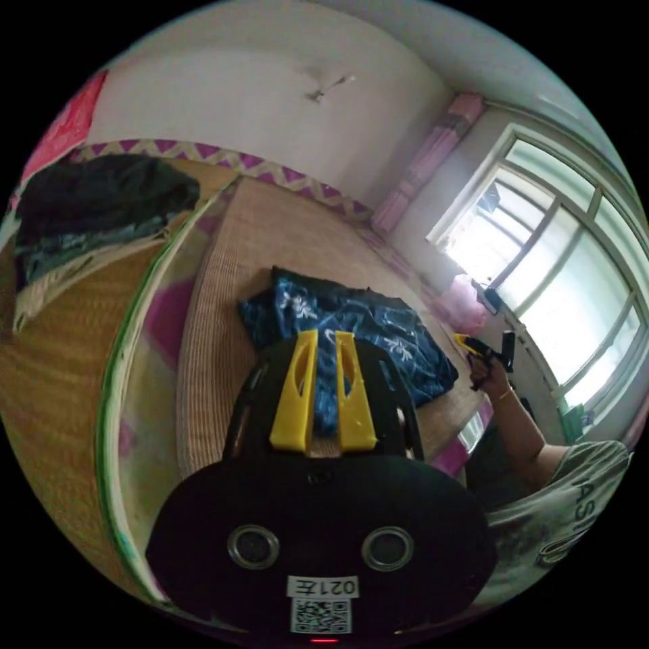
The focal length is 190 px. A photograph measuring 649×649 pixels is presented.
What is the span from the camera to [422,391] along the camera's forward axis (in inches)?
20.23

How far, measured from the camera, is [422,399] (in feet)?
1.617

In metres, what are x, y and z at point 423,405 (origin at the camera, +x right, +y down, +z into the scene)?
(0.279, 0.220, 0.498)

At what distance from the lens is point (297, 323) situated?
43.3 cm

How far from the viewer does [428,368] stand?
0.604 meters

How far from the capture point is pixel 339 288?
59.8 centimetres

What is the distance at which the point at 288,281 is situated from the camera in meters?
0.501

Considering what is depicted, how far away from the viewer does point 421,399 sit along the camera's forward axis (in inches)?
19.43

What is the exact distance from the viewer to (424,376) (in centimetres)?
56.0

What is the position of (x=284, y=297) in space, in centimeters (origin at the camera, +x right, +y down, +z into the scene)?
(-11.3, -8.5, 46.4)

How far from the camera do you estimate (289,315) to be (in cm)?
43.8
